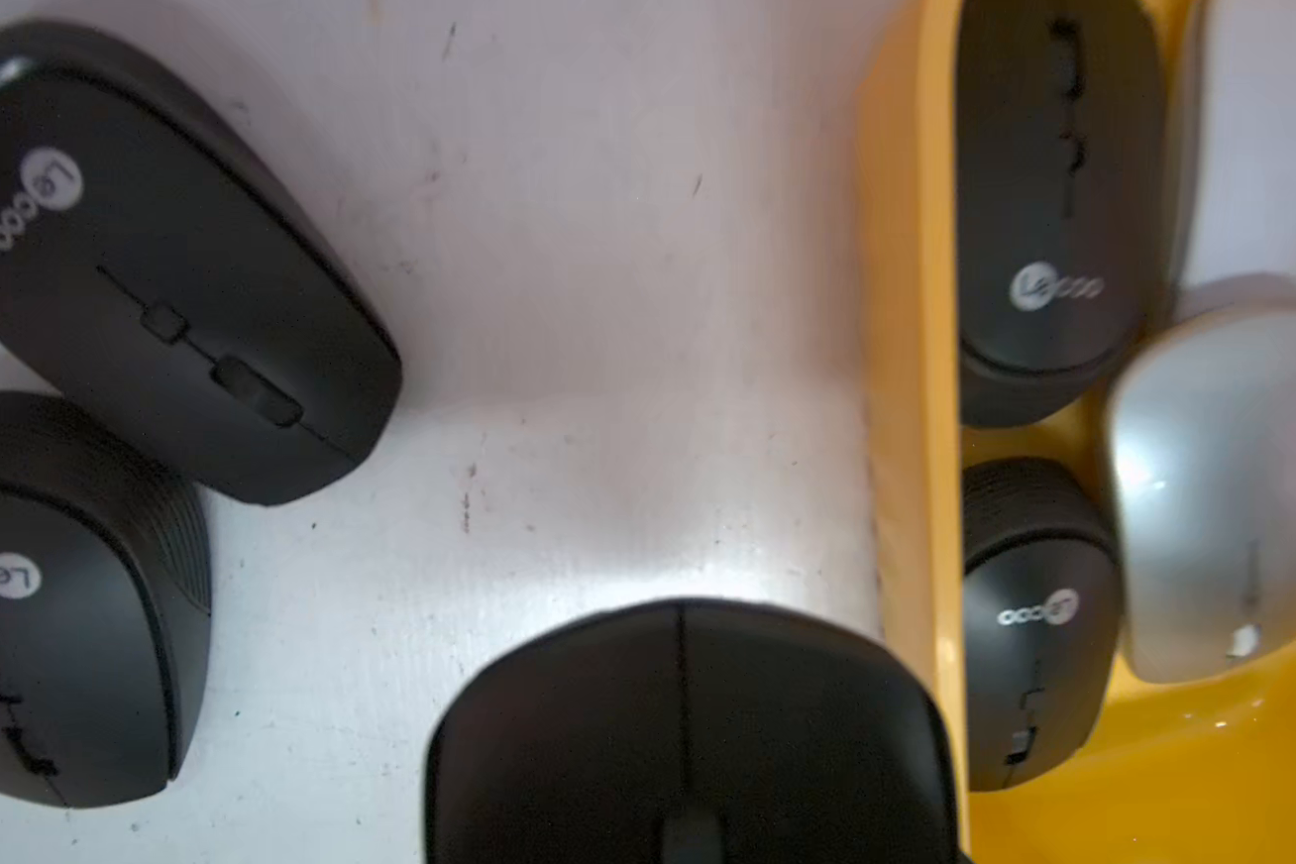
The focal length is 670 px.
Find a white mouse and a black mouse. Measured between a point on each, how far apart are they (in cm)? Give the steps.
White mouse: pixel (1292, 111), depth ≈ 15.0 cm
Black mouse: pixel (110, 231), depth ≈ 12.4 cm
Offset in the image plane ≈ 24.7 cm
Depth offset = 15.0 - 12.4 = 2.6 cm
Straight-line distance = √(offset in the image plane² + depth offset²) = √(24.7² + 2.6²) = 24.8 cm
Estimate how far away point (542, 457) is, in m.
0.174
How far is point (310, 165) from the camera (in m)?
0.151
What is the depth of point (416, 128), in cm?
15.1
